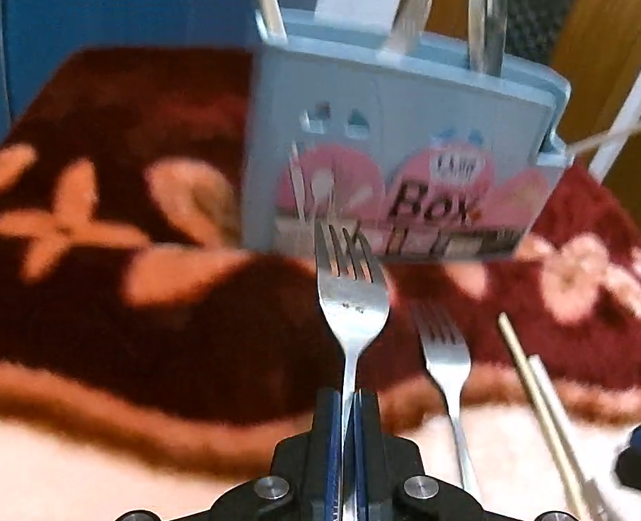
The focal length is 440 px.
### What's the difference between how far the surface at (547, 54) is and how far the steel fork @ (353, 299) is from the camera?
111.3 centimetres

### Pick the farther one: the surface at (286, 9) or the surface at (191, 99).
the surface at (286, 9)

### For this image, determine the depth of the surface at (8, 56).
45.9 centimetres

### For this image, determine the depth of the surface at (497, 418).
18.1 centimetres

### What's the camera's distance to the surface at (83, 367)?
16.0 centimetres

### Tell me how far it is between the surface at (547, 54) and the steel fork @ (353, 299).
153.9 centimetres

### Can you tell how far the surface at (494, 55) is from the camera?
22.4 centimetres

